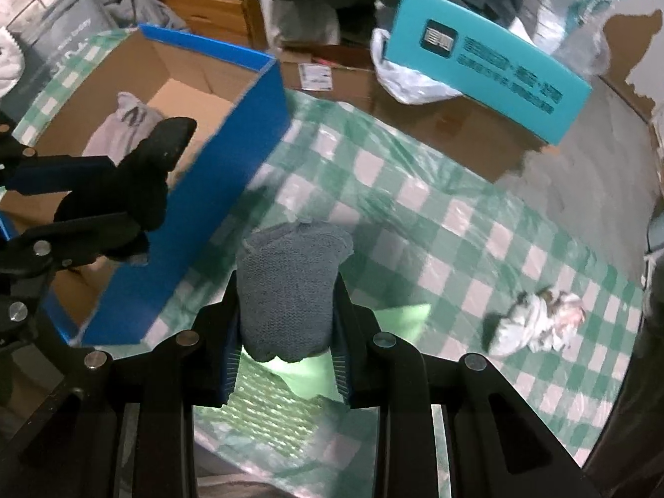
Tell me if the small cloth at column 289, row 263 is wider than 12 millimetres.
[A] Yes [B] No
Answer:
[A] Yes
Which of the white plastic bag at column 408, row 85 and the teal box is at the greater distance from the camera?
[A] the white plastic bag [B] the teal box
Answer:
[A] the white plastic bag
